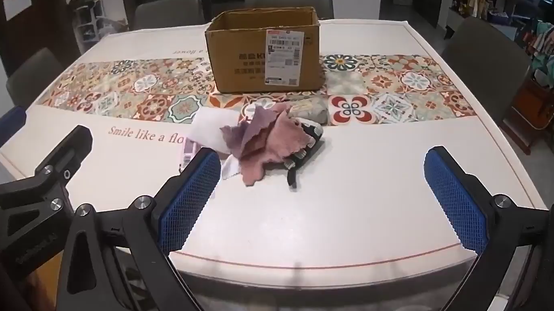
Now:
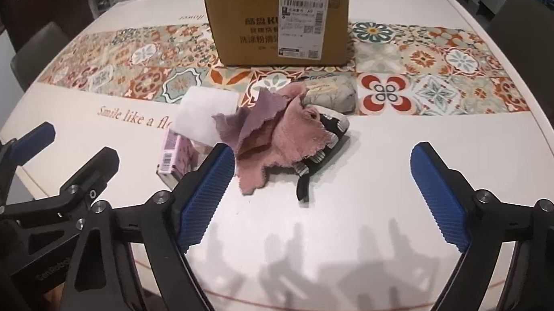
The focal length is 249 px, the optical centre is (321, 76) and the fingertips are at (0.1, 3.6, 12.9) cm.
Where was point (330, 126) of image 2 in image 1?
[309, 132]
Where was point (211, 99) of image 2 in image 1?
[218, 116]
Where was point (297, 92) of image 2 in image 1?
[283, 108]
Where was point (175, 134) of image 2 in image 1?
[192, 142]
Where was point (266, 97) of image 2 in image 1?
[261, 112]
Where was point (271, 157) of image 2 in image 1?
[266, 157]
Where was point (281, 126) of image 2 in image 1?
[273, 132]
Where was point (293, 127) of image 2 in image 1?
[282, 132]
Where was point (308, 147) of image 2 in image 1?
[294, 146]
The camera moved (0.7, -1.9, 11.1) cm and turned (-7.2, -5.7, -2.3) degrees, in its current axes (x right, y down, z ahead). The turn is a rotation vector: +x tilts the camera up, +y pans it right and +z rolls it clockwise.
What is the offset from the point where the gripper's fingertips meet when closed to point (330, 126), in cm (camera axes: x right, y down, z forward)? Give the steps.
Match in image 1: (309, 132)
Lens distortion: small
With the camera's turn undone = (309, 132) rotated by (7.2, 5.7, 2.3) degrees = (332, 100)
Disparity in y = 100 − 126 = -26 px
Pixels from centre = 100 − 76 = 24 px
Depth = (focal length × move down − pixels from centre × move ahead) ÷ disparity = (249 × (-1.9) − 24 × 11.1) ÷ (-26) = (-473.1 − 266.4) ÷ (-26) = -739.5 ÷ (-26) = 28.4 cm
Right of the camera ≈ 1.0 cm
Down from the camera ≈ 5.9 cm
Offset = (right, down, depth) − fingertips = (1.0, 5.9, 28.4) − (0.1, 3.6, 12.9) = (0.9, 2.3, 15.5) cm
Between the fingers? no
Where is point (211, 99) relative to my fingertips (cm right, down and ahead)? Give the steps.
Match in image 1: (218, 116)
Lens distortion: small
With the camera's turn undone = (218, 116) rotated by (7.2, 5.7, 2.3) degrees = (246, 80)
Disparity in x = 246 − 211 = 35 px
Pixels from centre = 246 − 321 = -75 px
Depth = (focal length × move right − pixels from centre × move ahead) ÷ disparity = (249 × 0.7 − (-75) × 11.1) ÷ 35 = (174.3 − (-832.5)) ÷ 35 = 1006.8 ÷ 35 = 28.8 cm
Right of the camera ≈ -13.8 cm
Down from the camera ≈ 2.9 cm
Offset = (right, down, depth) − fingertips = (-13.8, 2.9, 28.8) − (0.1, 3.6, 12.9) = (-13.9, -0.7, 15.9) cm
Between the fingers? no
